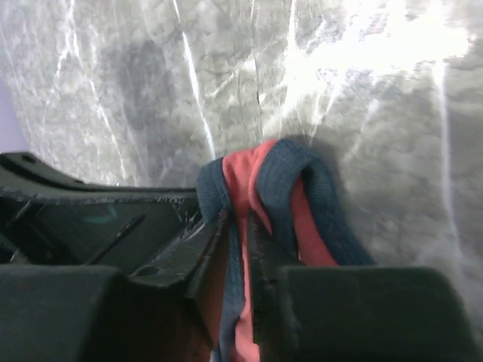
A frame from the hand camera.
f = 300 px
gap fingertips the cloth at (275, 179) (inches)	1.5
